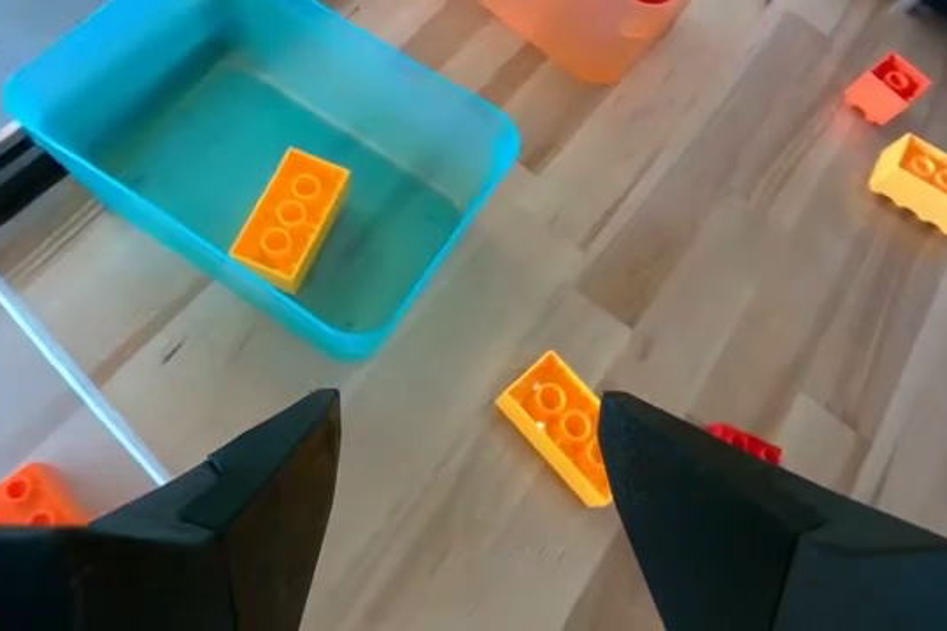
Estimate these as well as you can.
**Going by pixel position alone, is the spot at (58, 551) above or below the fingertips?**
Below

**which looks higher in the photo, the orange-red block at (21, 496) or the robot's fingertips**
The robot's fingertips

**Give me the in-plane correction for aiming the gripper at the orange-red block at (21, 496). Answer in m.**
Left: 0.162 metres, down: 0.078 metres

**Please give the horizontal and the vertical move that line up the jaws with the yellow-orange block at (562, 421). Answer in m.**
Right: 0.049 metres, down: 0.073 metres

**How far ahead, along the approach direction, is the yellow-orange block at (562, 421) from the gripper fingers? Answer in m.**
About 0.126 metres

